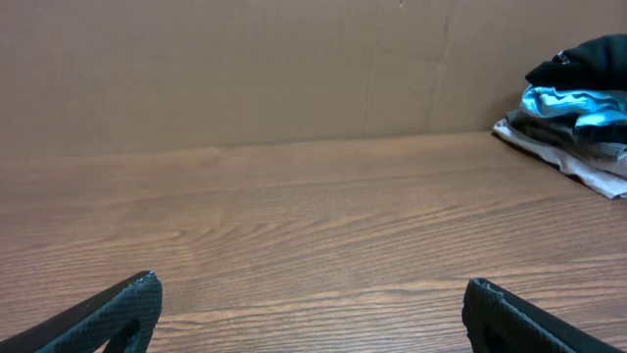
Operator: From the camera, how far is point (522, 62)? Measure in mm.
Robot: 655mm
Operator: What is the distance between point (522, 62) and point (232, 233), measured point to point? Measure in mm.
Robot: 671mm
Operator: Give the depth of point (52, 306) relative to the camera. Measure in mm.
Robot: 293mm
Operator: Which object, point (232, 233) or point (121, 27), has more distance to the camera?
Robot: point (121, 27)
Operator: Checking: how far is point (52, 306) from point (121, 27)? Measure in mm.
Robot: 403mm
